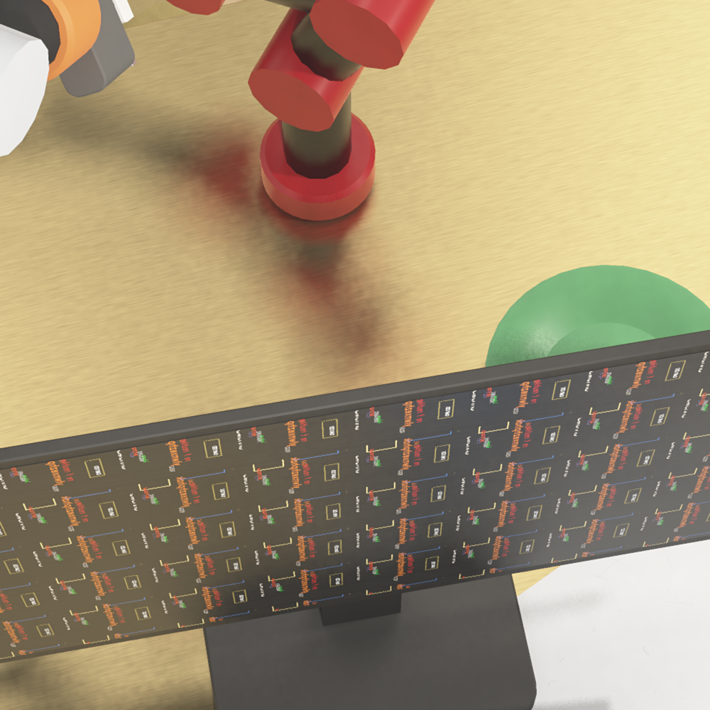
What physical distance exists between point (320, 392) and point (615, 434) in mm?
388

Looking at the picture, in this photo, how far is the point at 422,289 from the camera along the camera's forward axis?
1.518 m

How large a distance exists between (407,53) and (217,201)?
7.91 inches

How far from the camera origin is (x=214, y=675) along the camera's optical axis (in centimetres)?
138.2

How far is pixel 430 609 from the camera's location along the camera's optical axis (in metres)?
1.401

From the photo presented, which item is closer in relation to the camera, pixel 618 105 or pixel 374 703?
pixel 374 703

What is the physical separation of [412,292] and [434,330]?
0.036 meters

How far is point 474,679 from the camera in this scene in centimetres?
138.0

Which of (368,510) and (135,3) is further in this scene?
(135,3)

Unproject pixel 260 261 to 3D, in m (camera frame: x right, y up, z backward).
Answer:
(-0.072, 0.071, -1.528)

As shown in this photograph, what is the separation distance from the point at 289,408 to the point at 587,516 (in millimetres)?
298

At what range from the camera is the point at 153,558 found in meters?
1.183

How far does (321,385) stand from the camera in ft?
4.871

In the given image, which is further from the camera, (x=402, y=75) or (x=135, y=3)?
(x=135, y=3)

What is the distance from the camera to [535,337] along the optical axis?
148.9 cm

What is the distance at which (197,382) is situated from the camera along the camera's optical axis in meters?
1.486

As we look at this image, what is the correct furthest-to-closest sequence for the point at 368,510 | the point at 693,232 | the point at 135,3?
the point at 135,3 → the point at 693,232 → the point at 368,510

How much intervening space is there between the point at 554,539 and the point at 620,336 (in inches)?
10.19

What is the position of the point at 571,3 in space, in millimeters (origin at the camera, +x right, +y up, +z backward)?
(176, 285, -1626)

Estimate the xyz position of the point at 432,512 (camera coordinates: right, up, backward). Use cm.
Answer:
(4.6, -9.4, -119.8)

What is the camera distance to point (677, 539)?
4.362ft

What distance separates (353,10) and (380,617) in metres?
0.422

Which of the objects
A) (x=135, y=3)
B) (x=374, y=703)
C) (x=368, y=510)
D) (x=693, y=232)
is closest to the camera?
(x=368, y=510)
